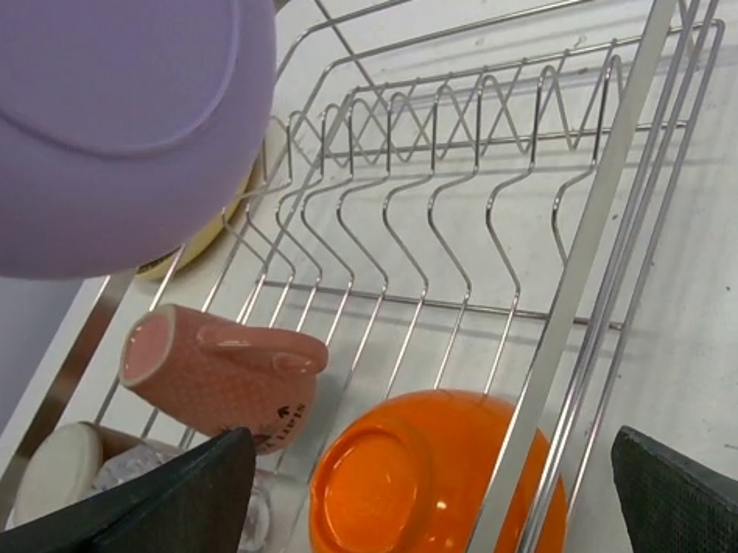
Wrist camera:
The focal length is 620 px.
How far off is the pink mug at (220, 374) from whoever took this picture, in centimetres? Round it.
Somewhere near 31 centimetres.
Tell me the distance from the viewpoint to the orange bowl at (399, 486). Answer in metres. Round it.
I'd estimate 0.22 metres.
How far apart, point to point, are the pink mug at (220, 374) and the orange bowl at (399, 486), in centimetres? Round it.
It's about 13 centimetres.
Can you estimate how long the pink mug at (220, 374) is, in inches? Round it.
Around 4 inches long.
